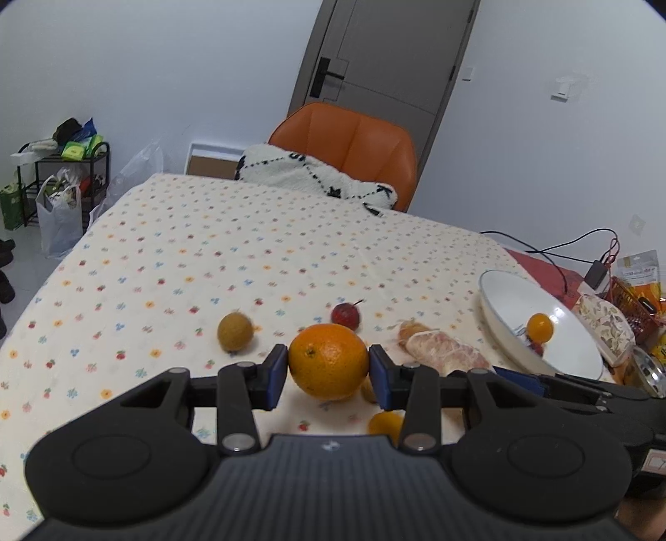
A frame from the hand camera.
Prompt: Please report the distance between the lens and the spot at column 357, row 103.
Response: It's roughly 1528mm from the lens.

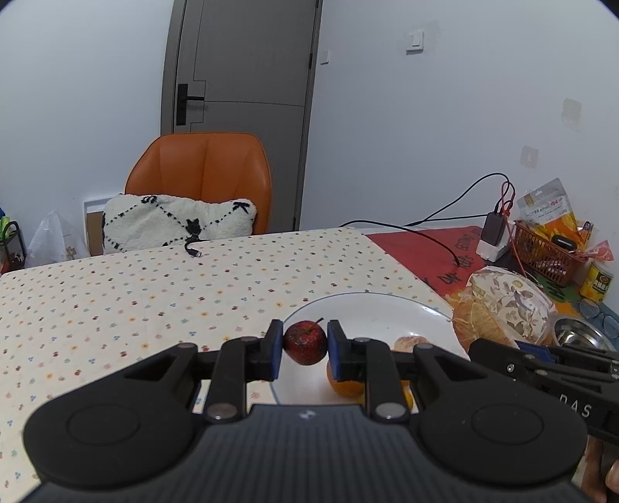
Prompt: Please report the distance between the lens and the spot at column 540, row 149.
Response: It's roughly 548mm from the lens.

